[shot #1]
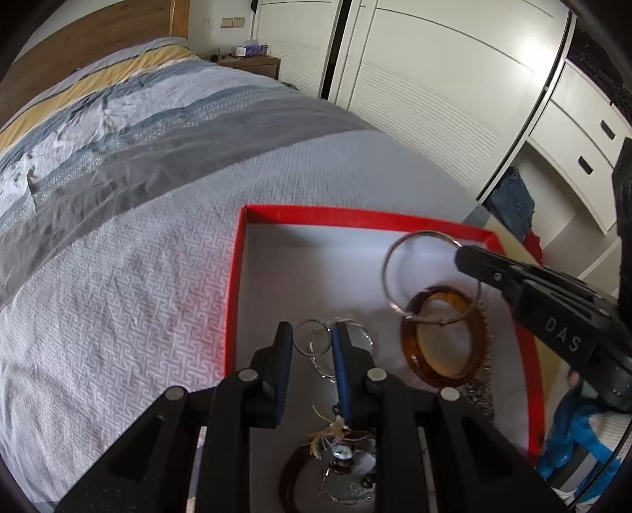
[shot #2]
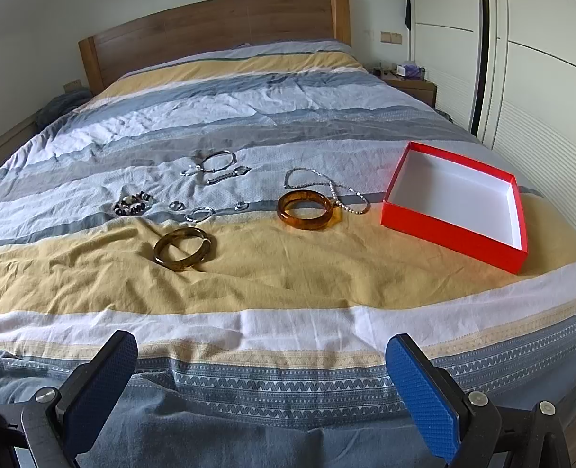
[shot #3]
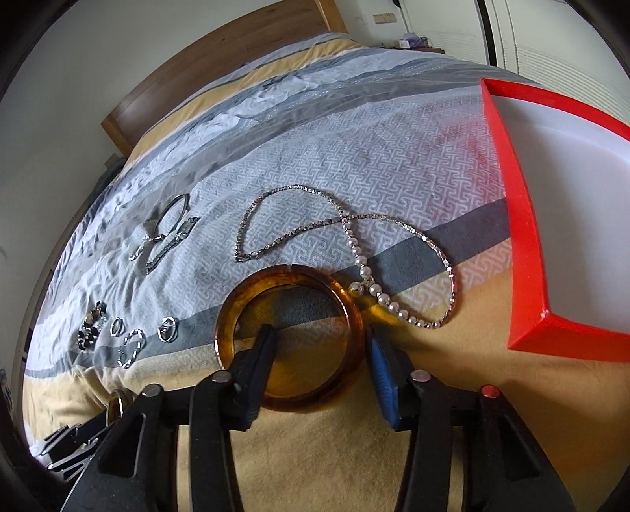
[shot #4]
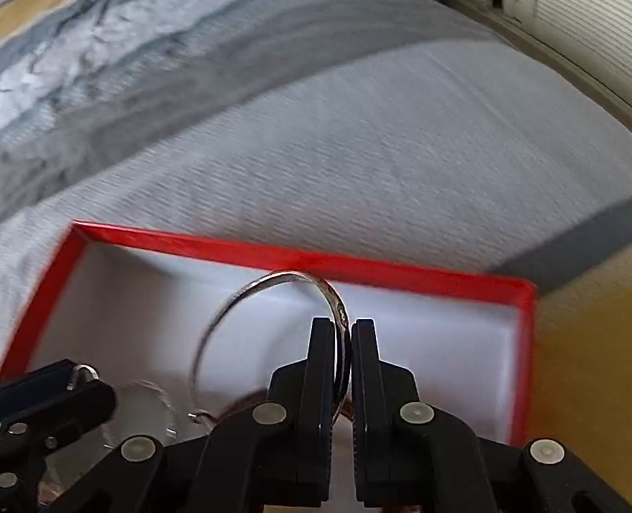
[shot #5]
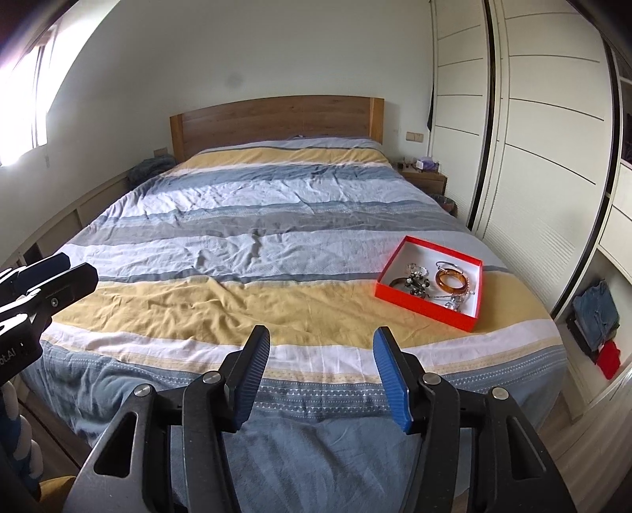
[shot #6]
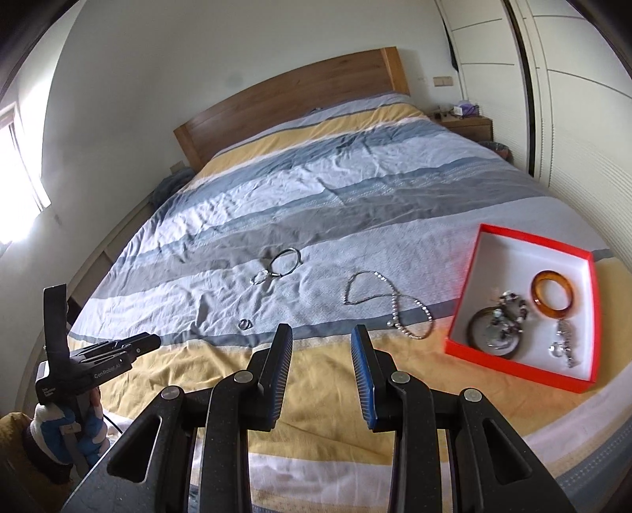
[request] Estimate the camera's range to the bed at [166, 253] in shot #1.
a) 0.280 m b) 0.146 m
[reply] b
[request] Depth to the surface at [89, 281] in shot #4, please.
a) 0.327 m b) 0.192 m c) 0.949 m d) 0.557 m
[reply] b
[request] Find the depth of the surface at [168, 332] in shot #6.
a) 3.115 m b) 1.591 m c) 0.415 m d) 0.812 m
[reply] c
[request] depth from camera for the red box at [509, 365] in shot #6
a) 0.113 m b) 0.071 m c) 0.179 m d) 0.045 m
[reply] c
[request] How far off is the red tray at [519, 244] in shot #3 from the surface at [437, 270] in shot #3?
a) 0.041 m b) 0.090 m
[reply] a
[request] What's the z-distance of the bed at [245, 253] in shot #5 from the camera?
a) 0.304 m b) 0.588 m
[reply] b
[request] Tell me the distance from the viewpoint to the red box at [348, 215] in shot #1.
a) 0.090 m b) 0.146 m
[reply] b
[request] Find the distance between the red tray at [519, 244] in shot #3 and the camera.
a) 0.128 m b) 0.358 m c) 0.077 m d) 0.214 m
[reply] c
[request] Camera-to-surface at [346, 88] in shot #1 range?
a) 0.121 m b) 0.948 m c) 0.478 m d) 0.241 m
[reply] b
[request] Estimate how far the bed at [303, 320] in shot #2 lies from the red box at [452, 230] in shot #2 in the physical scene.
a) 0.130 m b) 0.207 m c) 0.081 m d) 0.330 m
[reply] b
